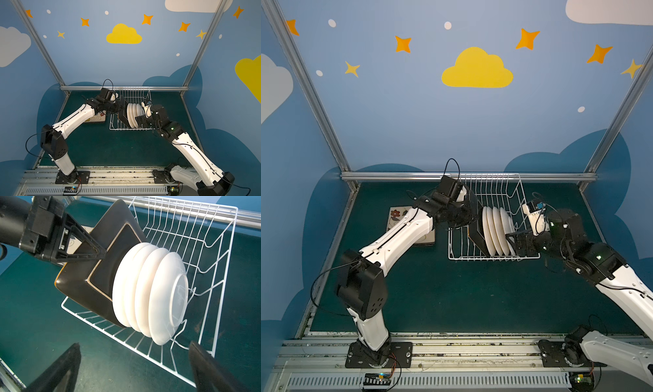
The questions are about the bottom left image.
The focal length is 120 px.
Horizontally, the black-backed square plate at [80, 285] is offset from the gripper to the left.
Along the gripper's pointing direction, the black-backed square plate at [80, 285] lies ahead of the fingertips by 11.2 cm.
